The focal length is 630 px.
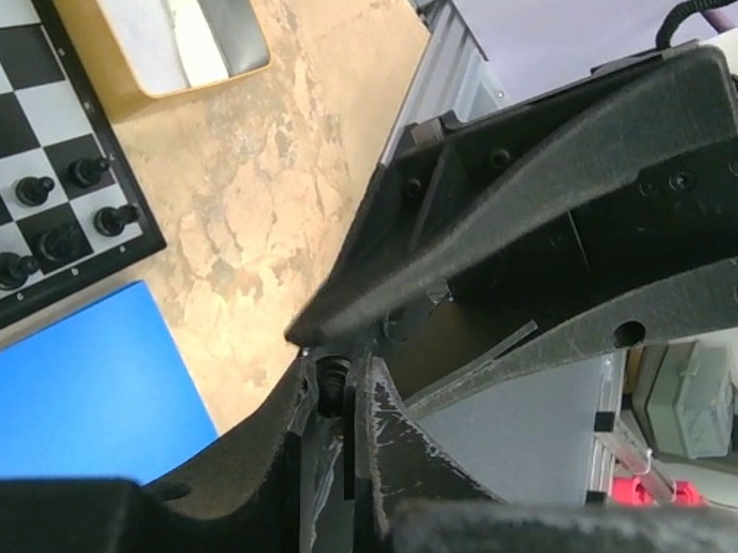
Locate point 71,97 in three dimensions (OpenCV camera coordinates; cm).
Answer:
(-16.8, -10.1, 35.3)

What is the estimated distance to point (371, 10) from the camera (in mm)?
613

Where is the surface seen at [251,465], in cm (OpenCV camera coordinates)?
(-1.5, 2.5, 8.3)

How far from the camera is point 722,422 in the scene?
7.121ft

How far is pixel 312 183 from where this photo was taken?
1.695ft

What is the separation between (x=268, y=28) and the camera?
1.649 ft

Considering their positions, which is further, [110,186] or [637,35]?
[637,35]

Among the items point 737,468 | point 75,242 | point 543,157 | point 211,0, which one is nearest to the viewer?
point 543,157

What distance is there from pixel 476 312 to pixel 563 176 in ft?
0.167

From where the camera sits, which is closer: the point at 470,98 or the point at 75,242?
the point at 75,242

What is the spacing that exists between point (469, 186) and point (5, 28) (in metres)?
0.285

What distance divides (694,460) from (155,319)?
2384 millimetres

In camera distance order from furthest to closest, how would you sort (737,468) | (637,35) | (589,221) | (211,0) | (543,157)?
(737,468), (637,35), (211,0), (589,221), (543,157)

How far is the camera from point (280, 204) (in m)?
0.487

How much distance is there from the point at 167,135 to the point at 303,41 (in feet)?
0.572

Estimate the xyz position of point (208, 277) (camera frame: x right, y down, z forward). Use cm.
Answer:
(-10.8, 0.0, 42.7)

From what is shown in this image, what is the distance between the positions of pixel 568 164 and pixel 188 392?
0.297 meters

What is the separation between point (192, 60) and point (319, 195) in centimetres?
16.3

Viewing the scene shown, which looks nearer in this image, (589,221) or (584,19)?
(589,221)

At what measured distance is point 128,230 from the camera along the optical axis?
0.370 meters

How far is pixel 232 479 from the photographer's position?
7.8 centimetres

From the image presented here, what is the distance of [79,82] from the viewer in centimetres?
36.0

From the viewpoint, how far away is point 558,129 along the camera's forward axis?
0.154m
